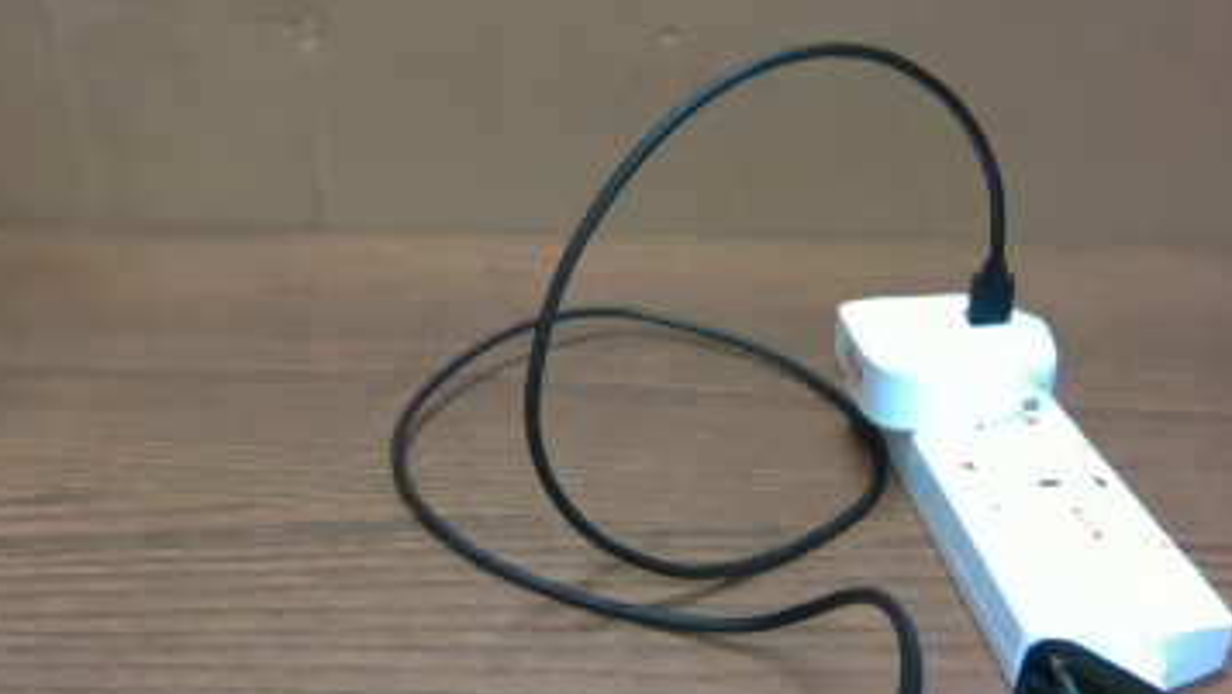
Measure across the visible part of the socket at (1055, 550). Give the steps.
Physical size ≈ 6.5 cm
Endpoints: (967, 598), (1144, 504)
Size in pixels = √((1144 − 967)² + (598 − 504)²) = 200 px
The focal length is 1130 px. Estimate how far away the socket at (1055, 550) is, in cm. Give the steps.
Depth = focal length × physical size ÷ size in pixels = 1130 × 6.5 ÷ 200 = 36.7 cm
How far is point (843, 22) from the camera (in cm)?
56.1
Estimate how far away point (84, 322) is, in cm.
55.8
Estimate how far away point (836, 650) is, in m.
0.340
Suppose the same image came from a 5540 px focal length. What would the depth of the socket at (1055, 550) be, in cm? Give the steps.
Depth = focal length × physical size ÷ size in pixels = 5540 × 6.5 ÷ 200 = 180.1 cm
